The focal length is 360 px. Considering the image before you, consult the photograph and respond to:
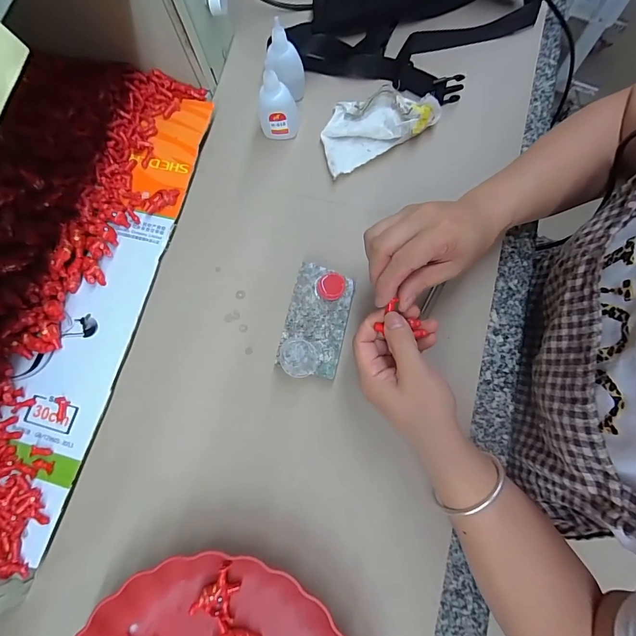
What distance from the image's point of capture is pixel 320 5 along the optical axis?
1.493 feet

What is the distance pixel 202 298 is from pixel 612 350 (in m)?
0.358

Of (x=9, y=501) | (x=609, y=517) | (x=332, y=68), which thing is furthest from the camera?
(x=332, y=68)

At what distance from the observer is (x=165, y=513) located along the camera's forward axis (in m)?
0.347

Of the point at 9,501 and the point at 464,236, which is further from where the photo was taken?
the point at 9,501

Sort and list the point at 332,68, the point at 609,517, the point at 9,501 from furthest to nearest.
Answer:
1. the point at 332,68
2. the point at 9,501
3. the point at 609,517

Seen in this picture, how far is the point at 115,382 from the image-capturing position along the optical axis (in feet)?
1.212

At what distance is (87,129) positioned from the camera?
42.5 centimetres

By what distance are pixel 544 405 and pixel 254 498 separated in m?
0.273

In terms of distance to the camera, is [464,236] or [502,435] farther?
[502,435]

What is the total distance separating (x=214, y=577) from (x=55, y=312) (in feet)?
0.984

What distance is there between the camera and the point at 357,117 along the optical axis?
44.2cm

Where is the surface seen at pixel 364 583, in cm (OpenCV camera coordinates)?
(4.3, 24.4, 33.3)

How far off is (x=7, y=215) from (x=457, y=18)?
59.7 centimetres

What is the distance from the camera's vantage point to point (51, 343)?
372 mm

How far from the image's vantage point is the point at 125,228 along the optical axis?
1.349 ft

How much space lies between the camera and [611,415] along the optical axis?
22.6 centimetres

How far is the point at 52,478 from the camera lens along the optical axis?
1.139 feet

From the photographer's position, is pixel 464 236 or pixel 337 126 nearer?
pixel 464 236

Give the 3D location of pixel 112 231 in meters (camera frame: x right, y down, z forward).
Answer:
(-0.228, -0.096, 0.402)

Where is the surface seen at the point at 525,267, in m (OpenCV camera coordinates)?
(0.222, -0.054, 0.387)

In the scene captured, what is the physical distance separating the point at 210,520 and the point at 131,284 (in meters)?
0.256

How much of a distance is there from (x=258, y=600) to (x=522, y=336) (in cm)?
35.2
